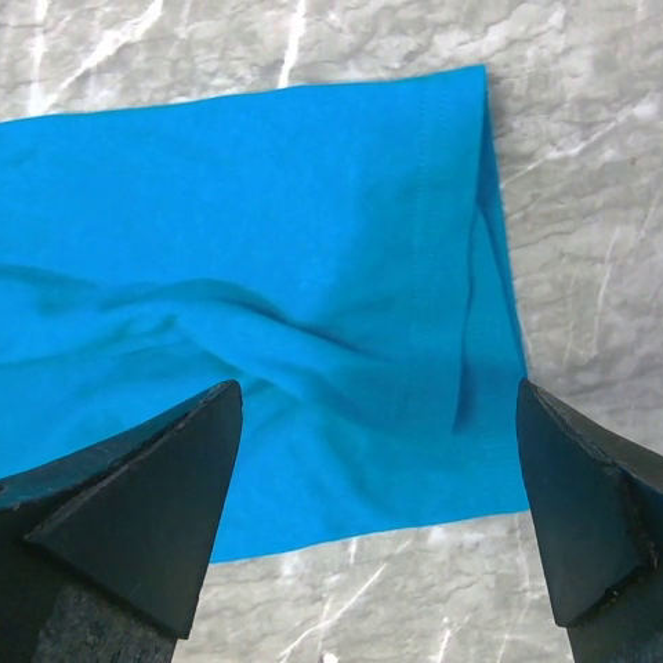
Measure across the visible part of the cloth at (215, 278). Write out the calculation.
Physical size ≈ 19.1 cm
Endpoints: (195, 102), (248, 556)
Size in the image = sqrt((248 - 195)^2 + (556 - 102)^2) = 457 px
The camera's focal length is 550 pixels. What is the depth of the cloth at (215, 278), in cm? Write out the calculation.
Depth = focal length * physical size / size in the image = 550 * 19.1 / 457 = 23.0 cm
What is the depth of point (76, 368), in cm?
23.4
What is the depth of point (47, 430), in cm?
23.9
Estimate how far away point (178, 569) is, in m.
0.107
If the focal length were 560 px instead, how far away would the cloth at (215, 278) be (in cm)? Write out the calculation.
Depth = focal length * physical size / size in the image = 560 * 19.1 / 457 = 23.4 cm
